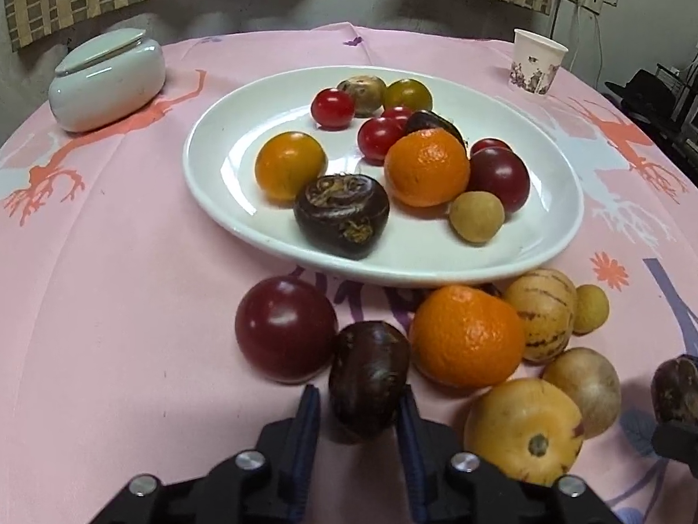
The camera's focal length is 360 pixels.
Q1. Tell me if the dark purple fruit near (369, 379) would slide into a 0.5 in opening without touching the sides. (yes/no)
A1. No

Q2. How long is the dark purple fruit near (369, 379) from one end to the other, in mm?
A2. Roughly 39 mm at its longest.

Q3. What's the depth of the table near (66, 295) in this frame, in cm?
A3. Roughly 14.8 cm from the viewpoint.

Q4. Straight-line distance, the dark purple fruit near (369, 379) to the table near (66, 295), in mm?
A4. I get 170 mm.

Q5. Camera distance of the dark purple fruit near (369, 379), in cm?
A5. 10.9 cm or so.

